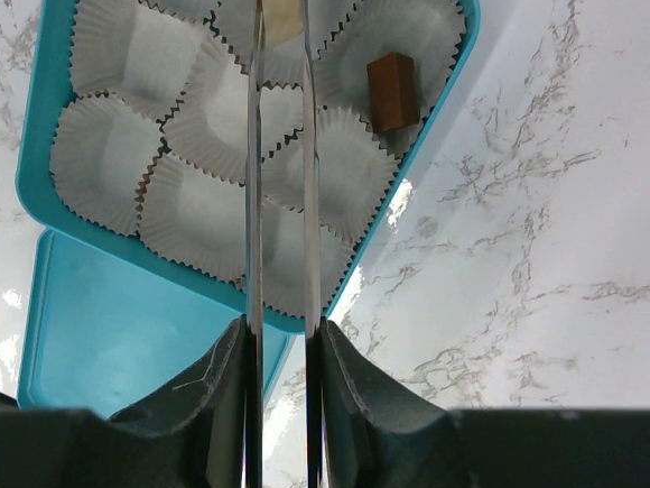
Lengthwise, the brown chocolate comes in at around 3.6 centimeters.
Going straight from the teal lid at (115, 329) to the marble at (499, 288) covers 27.0 centimeters.
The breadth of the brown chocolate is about 2.2 centimeters.
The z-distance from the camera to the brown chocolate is 21.7 centimeters.
